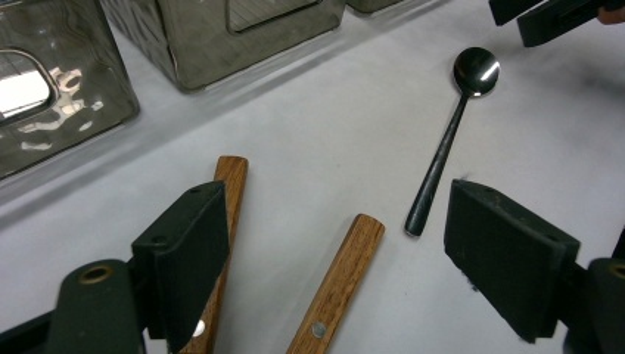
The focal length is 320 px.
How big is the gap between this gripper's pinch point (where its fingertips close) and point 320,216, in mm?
59

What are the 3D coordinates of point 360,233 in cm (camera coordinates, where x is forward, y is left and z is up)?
(15.8, -2.4, -2.8)

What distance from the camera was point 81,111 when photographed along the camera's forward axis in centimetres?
15.9

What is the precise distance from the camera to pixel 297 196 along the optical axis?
0.175 m

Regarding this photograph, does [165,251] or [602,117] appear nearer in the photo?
[165,251]

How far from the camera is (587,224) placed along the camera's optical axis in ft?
0.638

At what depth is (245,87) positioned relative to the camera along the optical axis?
0.706 ft

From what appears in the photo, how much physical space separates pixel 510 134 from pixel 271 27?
0.184 metres

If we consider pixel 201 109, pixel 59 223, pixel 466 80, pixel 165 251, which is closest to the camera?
pixel 165 251

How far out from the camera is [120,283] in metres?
0.057

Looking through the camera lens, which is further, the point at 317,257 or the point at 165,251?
the point at 317,257

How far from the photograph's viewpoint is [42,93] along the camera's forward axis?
13.9 centimetres

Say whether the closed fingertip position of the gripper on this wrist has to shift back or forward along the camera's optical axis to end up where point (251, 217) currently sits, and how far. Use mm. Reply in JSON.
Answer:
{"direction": "forward", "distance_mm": 51}

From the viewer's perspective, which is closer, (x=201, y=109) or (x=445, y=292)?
(x=445, y=292)

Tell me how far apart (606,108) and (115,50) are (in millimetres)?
358

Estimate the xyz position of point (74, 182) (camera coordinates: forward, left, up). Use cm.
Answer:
(16.1, 12.1, -0.2)

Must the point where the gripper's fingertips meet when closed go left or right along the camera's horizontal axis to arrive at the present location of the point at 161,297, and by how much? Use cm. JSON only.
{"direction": "left", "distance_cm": 3.9}

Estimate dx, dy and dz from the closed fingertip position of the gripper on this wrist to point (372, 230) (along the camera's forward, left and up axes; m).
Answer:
(0.046, -0.020, -0.019)

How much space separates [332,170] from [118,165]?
0.383 feet

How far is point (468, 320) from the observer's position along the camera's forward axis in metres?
0.152

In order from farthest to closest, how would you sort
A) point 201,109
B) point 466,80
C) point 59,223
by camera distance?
point 466,80 > point 201,109 > point 59,223

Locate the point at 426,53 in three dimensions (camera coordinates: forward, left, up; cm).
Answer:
(26.9, -9.7, 10.4)

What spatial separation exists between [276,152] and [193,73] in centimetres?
6.9

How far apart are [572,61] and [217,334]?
0.373m

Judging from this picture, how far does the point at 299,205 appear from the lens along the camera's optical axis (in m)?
0.173

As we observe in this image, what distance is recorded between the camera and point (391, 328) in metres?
0.145

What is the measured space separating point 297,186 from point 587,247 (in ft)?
0.568
